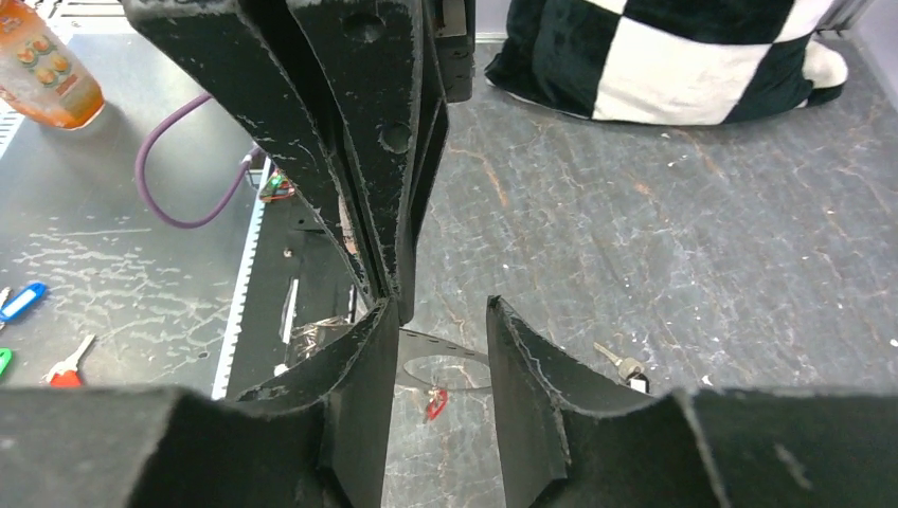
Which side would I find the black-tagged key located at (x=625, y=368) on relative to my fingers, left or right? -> Right.
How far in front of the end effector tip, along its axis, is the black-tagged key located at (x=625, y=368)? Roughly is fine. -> 0.12 m.
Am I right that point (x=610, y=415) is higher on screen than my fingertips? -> No.
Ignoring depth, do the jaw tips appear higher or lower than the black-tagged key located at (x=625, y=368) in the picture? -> Higher.
